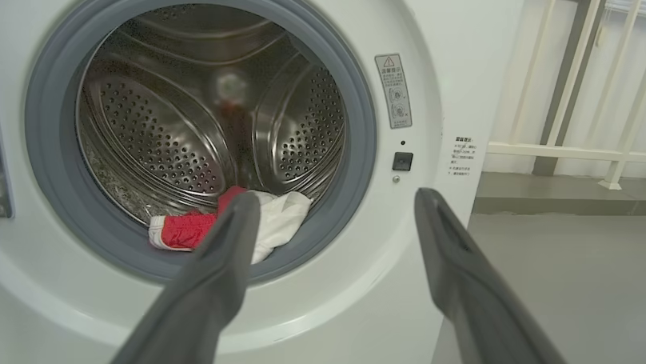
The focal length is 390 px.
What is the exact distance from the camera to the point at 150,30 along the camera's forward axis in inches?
26.50

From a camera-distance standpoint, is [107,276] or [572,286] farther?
[572,286]

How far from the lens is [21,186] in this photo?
389mm

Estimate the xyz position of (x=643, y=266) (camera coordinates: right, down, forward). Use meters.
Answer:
(1.076, 0.286, 1.238)

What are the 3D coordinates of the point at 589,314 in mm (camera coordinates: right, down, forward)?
(697, 349, 982)

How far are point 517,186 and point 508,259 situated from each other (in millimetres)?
547

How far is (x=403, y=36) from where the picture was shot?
38.7 cm

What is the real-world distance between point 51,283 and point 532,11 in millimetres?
1647

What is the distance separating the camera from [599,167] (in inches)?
70.99

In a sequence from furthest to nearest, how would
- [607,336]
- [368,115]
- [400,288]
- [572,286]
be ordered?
[572,286] → [607,336] → [400,288] → [368,115]

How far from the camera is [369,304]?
1.633 ft

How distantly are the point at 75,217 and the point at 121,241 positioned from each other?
0.166 ft

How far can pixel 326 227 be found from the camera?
465mm

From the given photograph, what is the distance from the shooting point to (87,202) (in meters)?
0.42

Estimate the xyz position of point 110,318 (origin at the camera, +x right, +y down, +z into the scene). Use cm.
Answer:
(-23.8, 15.3, 46.0)

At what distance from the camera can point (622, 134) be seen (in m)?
1.67

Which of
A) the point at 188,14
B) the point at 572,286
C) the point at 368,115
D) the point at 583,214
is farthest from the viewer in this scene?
the point at 583,214

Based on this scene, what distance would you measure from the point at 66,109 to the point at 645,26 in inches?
82.00

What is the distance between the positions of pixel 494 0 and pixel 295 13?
0.660 ft

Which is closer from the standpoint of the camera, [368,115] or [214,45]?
[368,115]

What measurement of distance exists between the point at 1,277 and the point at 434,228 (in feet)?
1.56

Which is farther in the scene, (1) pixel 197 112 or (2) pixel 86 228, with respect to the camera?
(1) pixel 197 112

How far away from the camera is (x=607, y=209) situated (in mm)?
1599
